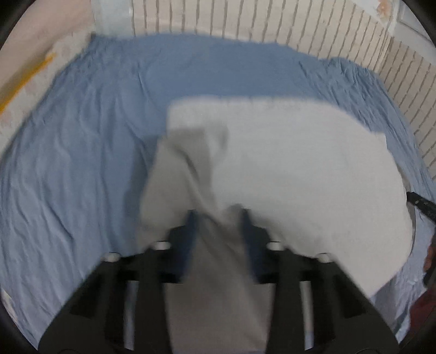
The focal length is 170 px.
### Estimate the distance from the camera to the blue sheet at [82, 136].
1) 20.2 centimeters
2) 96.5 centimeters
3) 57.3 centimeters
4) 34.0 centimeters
4

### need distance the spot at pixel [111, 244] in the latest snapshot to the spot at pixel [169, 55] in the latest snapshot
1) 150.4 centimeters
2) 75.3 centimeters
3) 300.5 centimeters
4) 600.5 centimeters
2

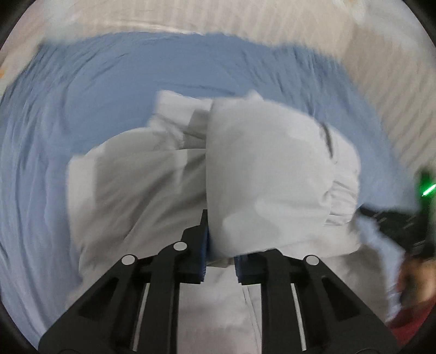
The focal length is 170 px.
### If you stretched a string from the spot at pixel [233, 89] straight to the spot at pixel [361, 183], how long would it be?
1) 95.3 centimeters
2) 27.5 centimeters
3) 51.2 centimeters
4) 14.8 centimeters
3

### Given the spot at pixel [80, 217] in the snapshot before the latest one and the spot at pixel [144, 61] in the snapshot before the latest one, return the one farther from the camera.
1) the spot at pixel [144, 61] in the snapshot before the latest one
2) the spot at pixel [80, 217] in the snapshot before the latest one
1

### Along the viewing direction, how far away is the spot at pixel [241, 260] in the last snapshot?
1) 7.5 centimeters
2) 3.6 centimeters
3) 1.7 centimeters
1

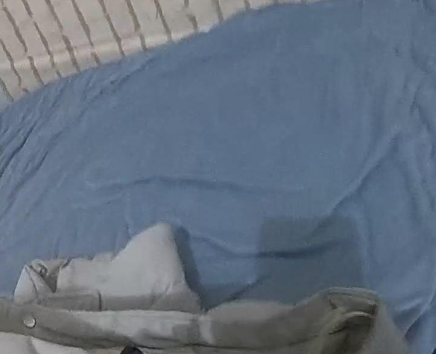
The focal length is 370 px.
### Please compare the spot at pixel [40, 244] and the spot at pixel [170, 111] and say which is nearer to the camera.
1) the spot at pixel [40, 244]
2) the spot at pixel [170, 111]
1

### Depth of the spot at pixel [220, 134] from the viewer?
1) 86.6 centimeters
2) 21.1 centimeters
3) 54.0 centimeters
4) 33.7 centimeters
3

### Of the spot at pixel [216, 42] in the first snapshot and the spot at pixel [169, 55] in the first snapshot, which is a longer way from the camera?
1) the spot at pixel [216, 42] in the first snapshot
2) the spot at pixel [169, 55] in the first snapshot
1

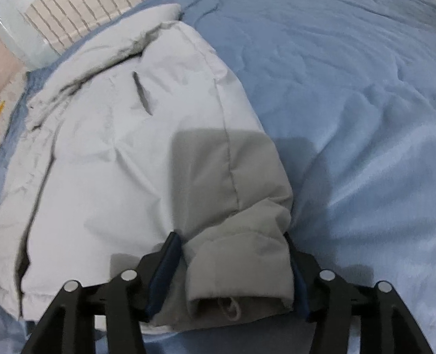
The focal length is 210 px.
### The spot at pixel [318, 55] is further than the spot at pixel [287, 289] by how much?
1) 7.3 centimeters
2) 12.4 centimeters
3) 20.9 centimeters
2

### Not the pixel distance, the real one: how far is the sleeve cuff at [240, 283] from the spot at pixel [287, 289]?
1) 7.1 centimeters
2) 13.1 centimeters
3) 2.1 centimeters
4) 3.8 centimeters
3

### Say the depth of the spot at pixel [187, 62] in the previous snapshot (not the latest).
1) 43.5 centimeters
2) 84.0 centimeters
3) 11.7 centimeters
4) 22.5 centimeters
2

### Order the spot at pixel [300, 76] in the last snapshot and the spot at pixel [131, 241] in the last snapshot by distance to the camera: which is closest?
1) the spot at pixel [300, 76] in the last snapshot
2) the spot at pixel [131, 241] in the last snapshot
2

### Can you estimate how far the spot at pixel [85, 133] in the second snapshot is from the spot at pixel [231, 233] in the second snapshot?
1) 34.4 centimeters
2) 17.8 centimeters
1

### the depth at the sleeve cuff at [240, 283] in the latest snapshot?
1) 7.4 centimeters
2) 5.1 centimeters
1

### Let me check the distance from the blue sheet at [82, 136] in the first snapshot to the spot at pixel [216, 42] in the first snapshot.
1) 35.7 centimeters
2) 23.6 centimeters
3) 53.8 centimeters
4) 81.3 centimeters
4

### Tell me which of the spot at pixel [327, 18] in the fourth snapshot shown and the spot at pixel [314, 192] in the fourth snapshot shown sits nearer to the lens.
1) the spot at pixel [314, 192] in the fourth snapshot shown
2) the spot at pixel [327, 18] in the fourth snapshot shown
1

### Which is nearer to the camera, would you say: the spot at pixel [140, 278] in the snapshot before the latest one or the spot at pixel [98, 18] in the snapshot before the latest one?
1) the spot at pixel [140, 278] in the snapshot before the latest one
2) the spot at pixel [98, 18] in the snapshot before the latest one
1

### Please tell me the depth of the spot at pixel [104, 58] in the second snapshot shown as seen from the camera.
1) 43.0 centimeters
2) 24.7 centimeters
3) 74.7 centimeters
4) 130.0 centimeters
1

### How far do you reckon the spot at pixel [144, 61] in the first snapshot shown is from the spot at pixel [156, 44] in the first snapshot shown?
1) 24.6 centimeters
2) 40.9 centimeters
1

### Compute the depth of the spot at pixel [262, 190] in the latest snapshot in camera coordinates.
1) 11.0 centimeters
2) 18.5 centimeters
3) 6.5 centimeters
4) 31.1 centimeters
1

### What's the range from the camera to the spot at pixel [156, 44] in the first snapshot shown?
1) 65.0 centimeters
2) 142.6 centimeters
1

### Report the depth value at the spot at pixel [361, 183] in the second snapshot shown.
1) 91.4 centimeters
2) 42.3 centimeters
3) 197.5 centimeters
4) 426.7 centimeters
2

